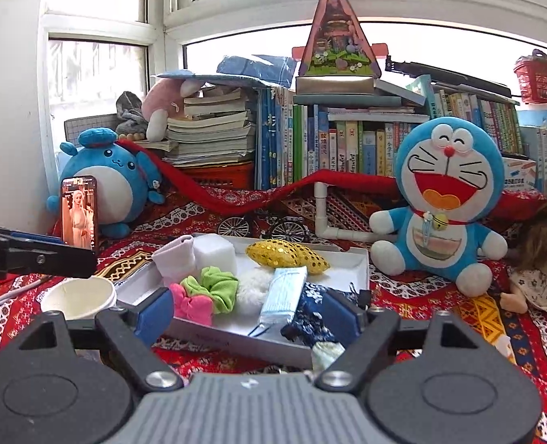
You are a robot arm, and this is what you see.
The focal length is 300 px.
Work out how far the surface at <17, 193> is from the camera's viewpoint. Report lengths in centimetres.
45.2 centimetres.

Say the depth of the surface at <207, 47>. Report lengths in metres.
0.820 metres.

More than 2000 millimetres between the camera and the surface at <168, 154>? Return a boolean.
False

